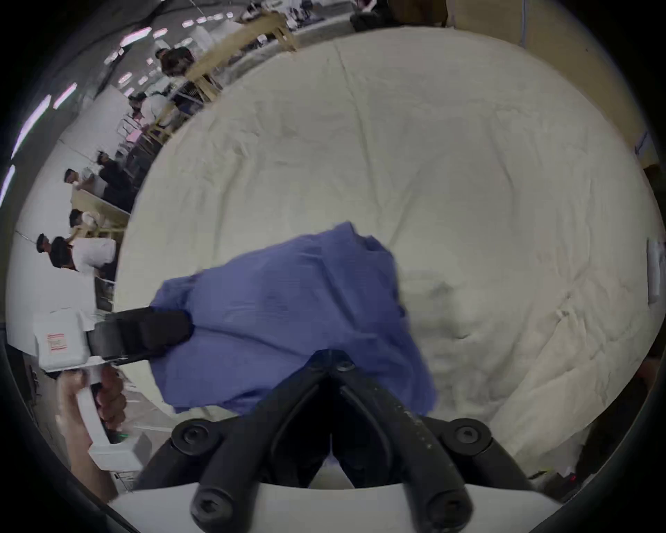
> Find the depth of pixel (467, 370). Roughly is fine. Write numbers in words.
four inches
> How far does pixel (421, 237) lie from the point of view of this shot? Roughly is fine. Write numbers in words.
six inches
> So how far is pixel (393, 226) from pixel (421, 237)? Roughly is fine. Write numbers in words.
one inch
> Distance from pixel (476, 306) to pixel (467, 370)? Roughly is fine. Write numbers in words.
two inches
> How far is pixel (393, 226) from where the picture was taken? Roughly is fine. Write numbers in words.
six inches
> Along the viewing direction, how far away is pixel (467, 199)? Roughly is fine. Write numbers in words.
six inches
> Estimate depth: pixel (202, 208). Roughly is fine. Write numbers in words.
eleven inches
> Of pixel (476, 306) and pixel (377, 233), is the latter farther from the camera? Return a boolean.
true
